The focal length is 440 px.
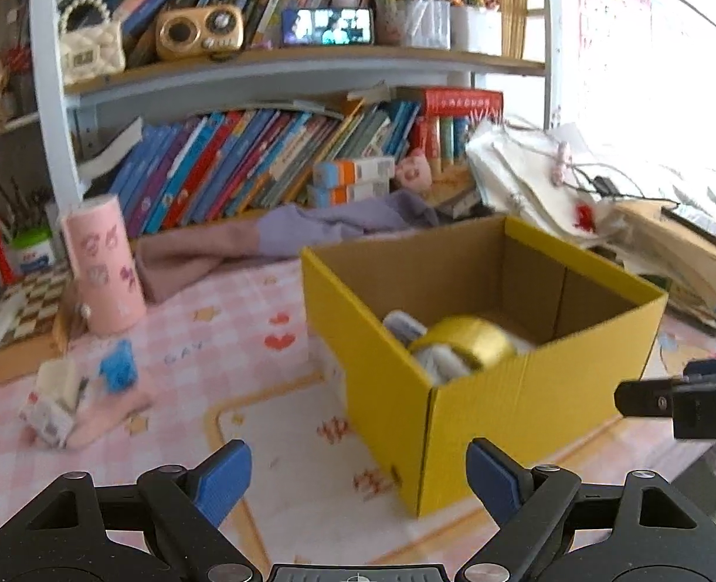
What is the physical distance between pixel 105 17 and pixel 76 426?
57.3 cm

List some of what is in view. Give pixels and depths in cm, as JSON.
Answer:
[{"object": "yellow tape roll", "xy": [476, 341], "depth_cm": 30.0}, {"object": "pink cylinder", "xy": [104, 264], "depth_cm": 44.9}, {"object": "yellow cardboard box", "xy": [505, 411], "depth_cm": 23.7}, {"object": "chessboard", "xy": [30, 305], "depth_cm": 47.1}, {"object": "small white box", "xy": [51, 408], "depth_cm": 30.9}, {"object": "bookshelf", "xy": [265, 159], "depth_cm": 73.3}]

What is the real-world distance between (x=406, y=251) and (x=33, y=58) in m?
0.587

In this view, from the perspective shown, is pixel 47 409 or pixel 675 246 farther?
pixel 675 246

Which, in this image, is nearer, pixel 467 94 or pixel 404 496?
pixel 404 496

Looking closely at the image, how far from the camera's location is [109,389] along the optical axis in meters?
0.341

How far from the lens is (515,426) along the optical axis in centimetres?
25.0

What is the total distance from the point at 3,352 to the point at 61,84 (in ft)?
1.250

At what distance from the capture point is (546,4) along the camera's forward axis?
2.346 feet

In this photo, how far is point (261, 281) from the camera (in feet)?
1.939

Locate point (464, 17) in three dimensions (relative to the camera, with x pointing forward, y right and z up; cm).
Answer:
(66.8, 18.8, 50.3)

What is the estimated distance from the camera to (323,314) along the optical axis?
13.66 inches

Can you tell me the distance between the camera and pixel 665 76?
132.5cm

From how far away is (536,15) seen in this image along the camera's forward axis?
2.476 feet

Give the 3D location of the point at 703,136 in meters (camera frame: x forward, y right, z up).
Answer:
(1.563, 1.685, 0.821)

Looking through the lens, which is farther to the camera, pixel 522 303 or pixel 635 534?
pixel 522 303

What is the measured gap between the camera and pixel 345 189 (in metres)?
0.751

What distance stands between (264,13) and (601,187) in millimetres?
639
